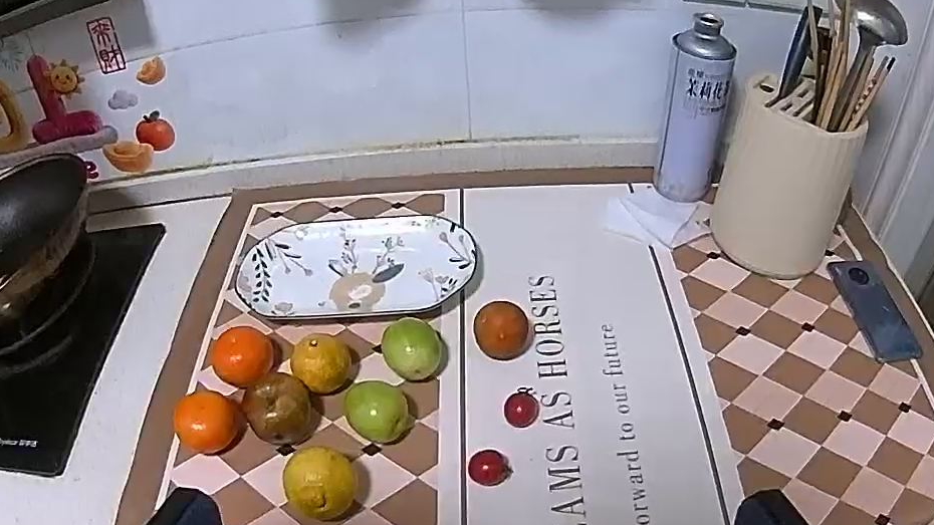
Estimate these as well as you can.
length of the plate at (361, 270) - 28.3 cm
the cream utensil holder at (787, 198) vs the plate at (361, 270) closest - the cream utensil holder
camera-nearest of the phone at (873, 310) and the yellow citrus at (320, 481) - the yellow citrus
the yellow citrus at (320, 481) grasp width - 6.4 cm
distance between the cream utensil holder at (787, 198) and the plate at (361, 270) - 48.2 cm
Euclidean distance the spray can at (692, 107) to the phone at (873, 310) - 32.3 cm
